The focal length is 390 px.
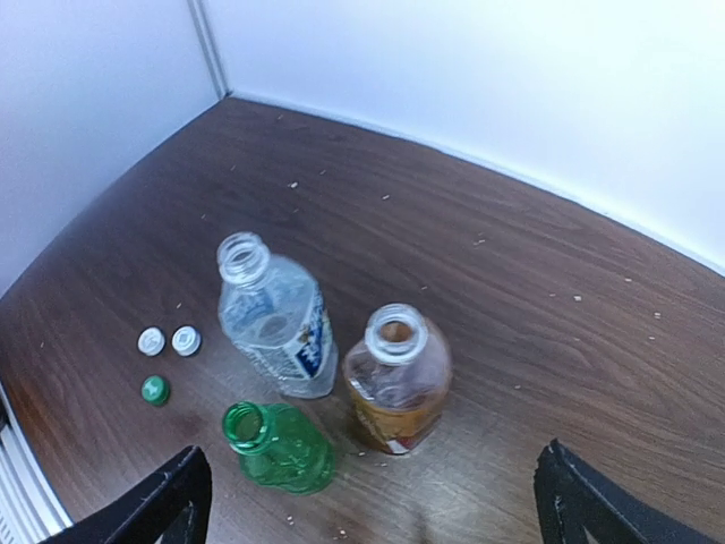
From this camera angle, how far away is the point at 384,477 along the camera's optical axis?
308 millimetres

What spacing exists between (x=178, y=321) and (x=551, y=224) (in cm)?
48.7

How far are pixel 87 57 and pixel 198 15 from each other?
0.26 metres

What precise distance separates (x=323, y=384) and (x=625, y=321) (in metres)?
0.34

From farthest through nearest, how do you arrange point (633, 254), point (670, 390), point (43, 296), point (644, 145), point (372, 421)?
point (43, 296), point (633, 254), point (644, 145), point (670, 390), point (372, 421)

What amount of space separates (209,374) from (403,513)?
0.24 m

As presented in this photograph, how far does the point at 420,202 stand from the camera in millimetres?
507

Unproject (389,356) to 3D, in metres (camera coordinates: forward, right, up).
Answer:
(0.201, 0.011, -0.046)

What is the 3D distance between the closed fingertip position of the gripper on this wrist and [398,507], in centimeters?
25.1

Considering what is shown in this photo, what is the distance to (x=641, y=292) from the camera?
0.39 metres

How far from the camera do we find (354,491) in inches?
11.88

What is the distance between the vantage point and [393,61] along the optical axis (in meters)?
0.53

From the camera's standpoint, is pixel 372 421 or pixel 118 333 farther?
pixel 118 333

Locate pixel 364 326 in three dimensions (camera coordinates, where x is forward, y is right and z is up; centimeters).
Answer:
(40.1, -0.4, -6.0)

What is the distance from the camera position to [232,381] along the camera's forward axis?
37.3 centimetres

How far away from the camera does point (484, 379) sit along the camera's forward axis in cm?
35.6

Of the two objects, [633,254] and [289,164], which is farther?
[289,164]

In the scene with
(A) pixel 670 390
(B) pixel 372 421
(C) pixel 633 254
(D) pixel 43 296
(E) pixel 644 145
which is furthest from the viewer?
(D) pixel 43 296

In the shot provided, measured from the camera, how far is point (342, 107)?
656mm

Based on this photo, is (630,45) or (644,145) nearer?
(630,45)

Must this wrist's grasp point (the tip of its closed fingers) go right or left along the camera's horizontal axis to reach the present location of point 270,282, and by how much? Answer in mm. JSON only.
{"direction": "left", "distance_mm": 64}

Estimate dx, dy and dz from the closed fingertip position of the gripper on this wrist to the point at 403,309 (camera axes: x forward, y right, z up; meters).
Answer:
(0.112, 0.017, 0.033)

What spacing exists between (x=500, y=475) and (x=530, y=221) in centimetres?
31.9

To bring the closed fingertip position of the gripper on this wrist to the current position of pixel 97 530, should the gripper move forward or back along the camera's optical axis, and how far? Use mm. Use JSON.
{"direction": "back", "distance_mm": 44}

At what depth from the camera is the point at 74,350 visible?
0.40 m

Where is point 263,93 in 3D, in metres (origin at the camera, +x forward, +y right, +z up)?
(0.741, -0.223, 0.375)

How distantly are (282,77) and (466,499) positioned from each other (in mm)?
742
